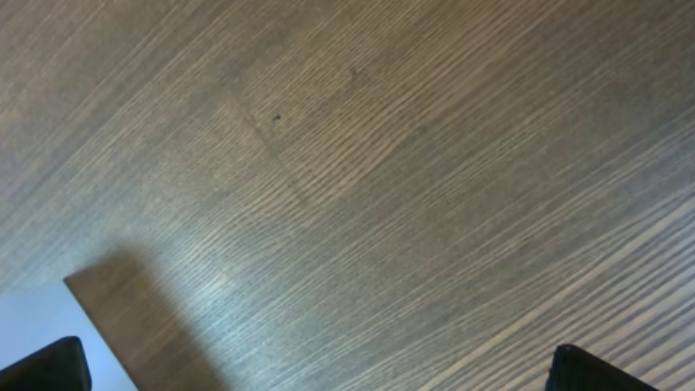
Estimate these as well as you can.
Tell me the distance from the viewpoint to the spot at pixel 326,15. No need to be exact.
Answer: 296 millimeters
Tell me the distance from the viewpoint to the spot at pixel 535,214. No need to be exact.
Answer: 273 millimeters
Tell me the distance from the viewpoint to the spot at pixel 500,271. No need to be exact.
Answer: 278 millimeters
